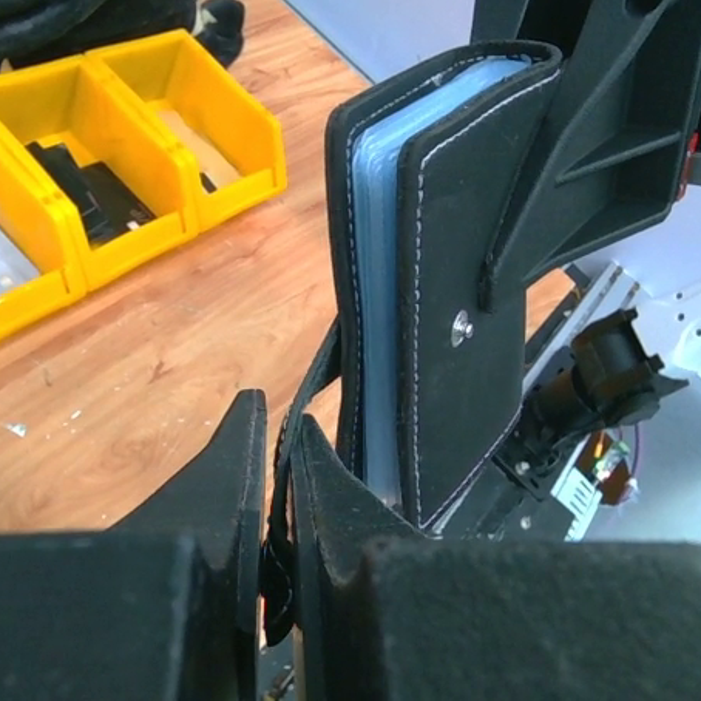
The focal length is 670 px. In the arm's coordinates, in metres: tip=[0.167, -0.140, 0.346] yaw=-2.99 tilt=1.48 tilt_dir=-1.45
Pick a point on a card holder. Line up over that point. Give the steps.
Card holder: at (443, 269)
Going straight down, the gripper lands at: (90, 654)
Offset right in the image ≈ 0.020 m
Offset up in the image ≈ 0.020 m
Image right, in the arm's axes = (cos(yaw), sin(yaw)) = (cos(-2.99), sin(-2.99)) = (-0.989, -0.151)
Image up, in the arm's axes = (-sin(yaw), cos(yaw)) = (0.151, -0.989)
Move = offset right * image right + offset up * image up = 0.020 * (-0.989, -0.151) + 0.020 * (0.151, -0.989) = (-0.017, -0.023) m
New position = tip + move = (0.167, -0.140) + (-0.017, -0.023) = (0.150, -0.163) m
Distance to move = sqrt((-0.017)^2 + (-0.023)^2) = 0.029 m
Already lined up (within 0.02 m)? 0.029 >= 0.02, so no
